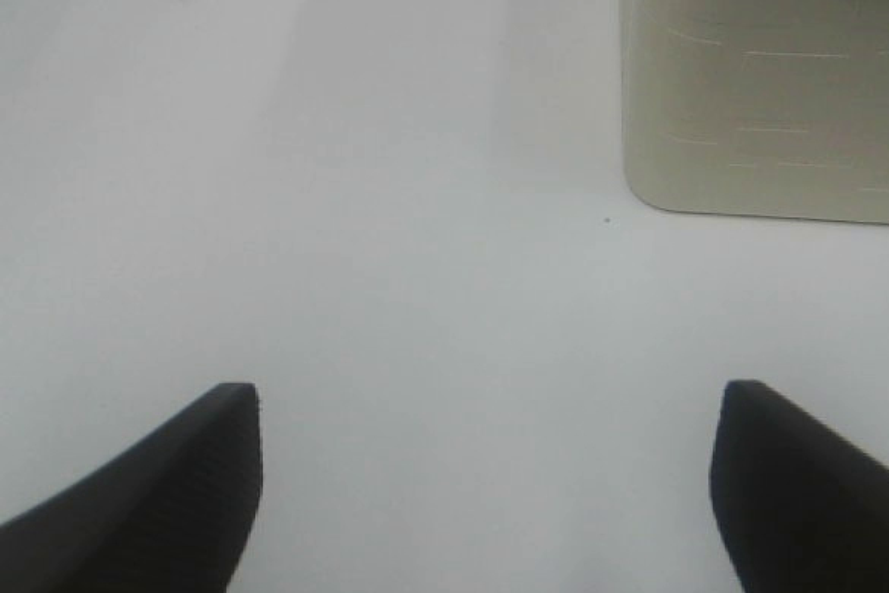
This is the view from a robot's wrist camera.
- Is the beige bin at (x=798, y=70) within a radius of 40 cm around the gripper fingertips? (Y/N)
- Y
